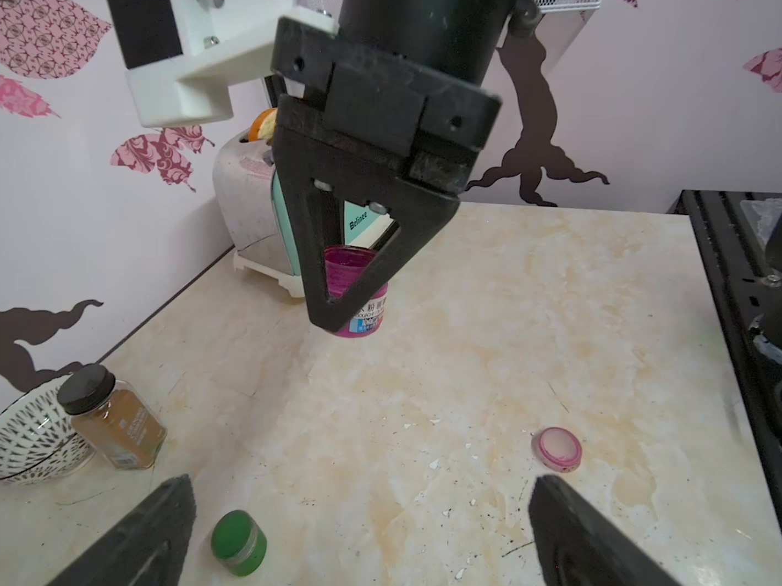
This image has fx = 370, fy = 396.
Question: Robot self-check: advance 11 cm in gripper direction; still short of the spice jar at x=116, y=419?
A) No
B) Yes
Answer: B) Yes

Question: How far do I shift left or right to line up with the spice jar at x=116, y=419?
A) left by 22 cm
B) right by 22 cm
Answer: A) left by 22 cm

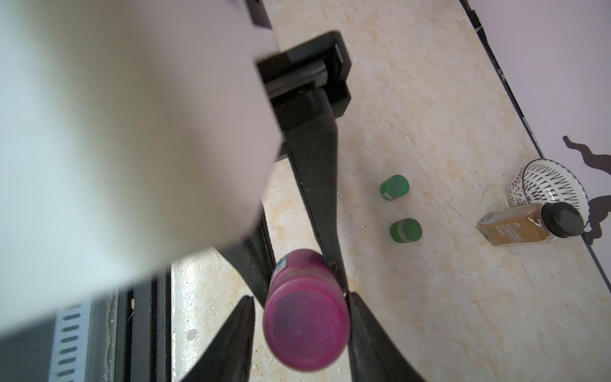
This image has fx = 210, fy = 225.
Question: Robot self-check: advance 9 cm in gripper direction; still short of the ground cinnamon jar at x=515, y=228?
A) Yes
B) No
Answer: A) Yes

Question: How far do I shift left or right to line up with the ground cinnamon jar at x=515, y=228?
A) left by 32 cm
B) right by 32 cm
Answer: B) right by 32 cm

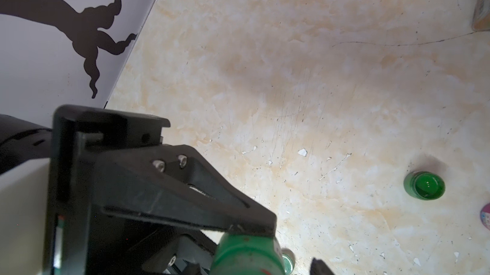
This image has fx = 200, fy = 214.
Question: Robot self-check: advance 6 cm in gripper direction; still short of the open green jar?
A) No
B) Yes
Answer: B) Yes

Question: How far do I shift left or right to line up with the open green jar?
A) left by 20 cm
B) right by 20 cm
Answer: B) right by 20 cm

